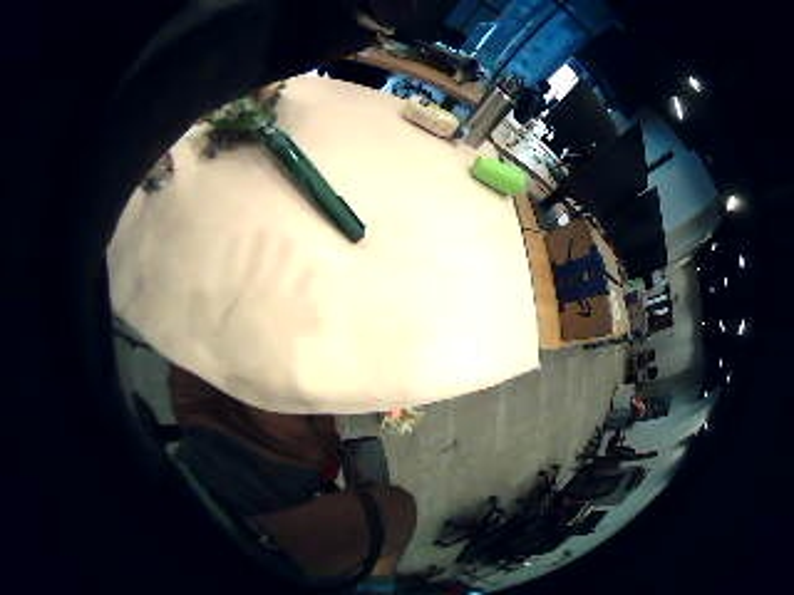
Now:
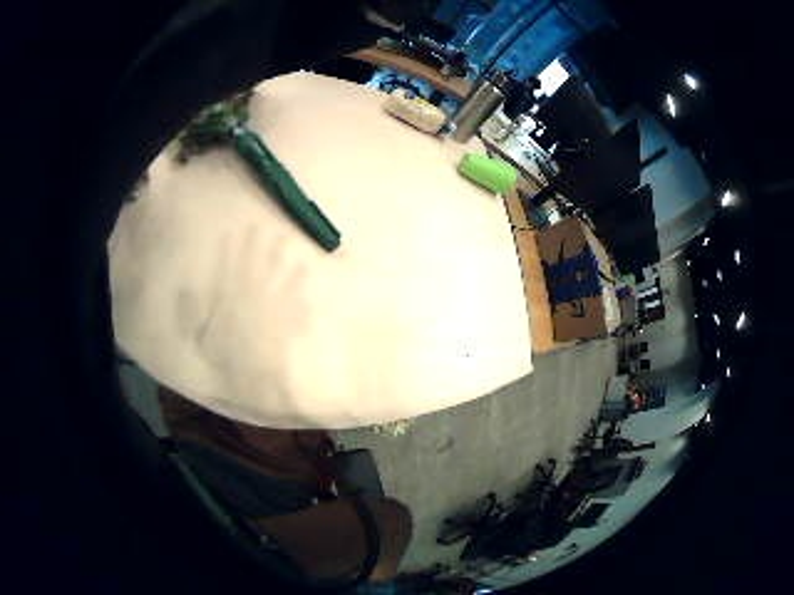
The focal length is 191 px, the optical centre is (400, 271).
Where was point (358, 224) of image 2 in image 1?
[379, 220]
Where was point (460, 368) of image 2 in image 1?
[470, 359]
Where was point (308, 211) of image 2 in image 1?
[336, 205]
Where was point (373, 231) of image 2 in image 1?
[391, 227]
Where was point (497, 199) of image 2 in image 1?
[507, 201]
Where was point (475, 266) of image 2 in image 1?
[485, 263]
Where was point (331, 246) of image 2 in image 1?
[355, 238]
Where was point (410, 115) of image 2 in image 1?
[425, 120]
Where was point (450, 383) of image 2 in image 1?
[460, 372]
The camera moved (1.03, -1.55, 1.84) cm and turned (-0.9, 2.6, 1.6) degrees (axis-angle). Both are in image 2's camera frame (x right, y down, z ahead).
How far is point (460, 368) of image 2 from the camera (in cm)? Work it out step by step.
In image 1: (470, 359)
Lens distortion: too large to triangulate
Depth by eye: about 26.2 cm
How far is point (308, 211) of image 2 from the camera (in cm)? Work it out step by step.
In image 1: (336, 205)
Lens distortion: too large to triangulate
Depth by eye: about 21.7 cm
